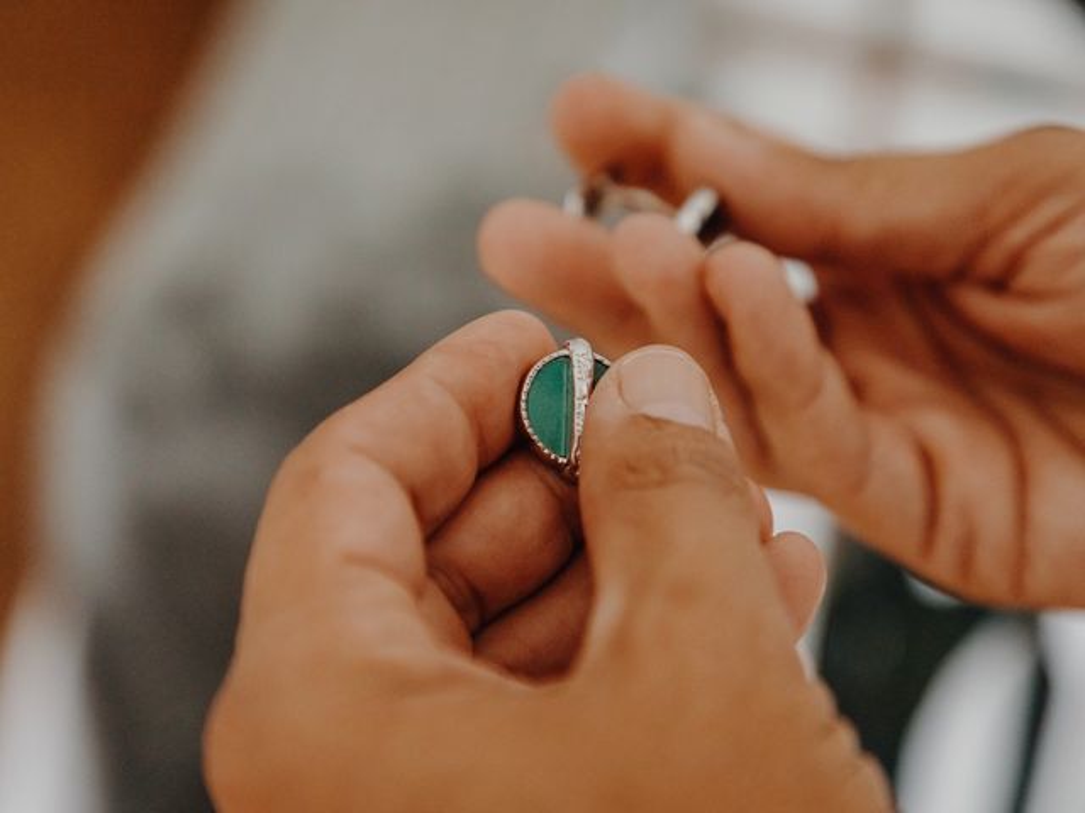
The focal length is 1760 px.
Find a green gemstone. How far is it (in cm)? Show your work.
Pixel: (555, 403)
Endpoints: (548, 451), (563, 356)
Size in the image = sqrt((563 - 548)^2 + (451 - 356)^2) = 96 px
Physical size: about 1.6 cm
Depth = focal length * physical size / size in the image = 1760 * 1.6 / 96 = 29.3 cm
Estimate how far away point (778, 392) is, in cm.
36.9
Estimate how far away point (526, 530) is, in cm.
29.9
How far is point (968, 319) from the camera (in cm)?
40.0
